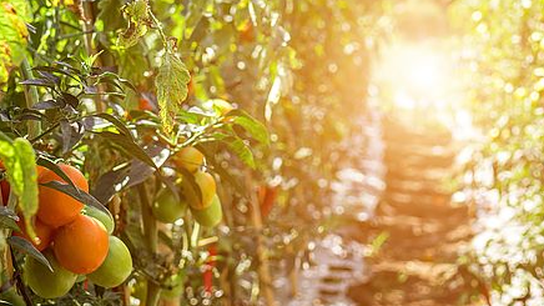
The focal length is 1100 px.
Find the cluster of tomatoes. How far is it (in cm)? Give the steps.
Position in the image: (71, 239)
Opposite edges: (45, 166), (94, 284)
Apparent span = √((94 − 45)² + (284 − 166)²) = 128 px
Physical span ≈ 15.3 cm
Depth = focal length × physical span / apparent span = 1100 × 15.3 / 128 = 131.5 cm
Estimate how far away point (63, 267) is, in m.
1.334
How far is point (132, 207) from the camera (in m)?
1.688
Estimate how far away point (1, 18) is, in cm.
115.2
